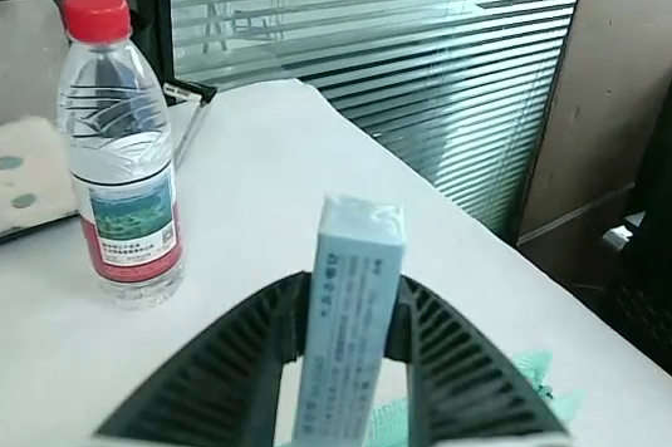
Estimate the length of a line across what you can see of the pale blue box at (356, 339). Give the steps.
Physical size ≈ 1.8 cm
Opposite edges: (307, 332), (384, 344)
Size in the image = √((384 − 307)² + (344 − 332)²) = 78 px
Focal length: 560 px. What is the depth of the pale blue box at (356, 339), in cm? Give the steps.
Depth = focal length × physical size ÷ size in the image = 560 × 1.8 ÷ 78 = 12.9 cm
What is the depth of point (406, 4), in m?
0.806
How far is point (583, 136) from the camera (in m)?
1.150
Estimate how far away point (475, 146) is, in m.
1.067
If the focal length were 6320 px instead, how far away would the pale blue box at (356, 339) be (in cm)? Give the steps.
Depth = focal length × physical size ÷ size in the image = 6320 × 1.8 ÷ 78 = 145.8 cm
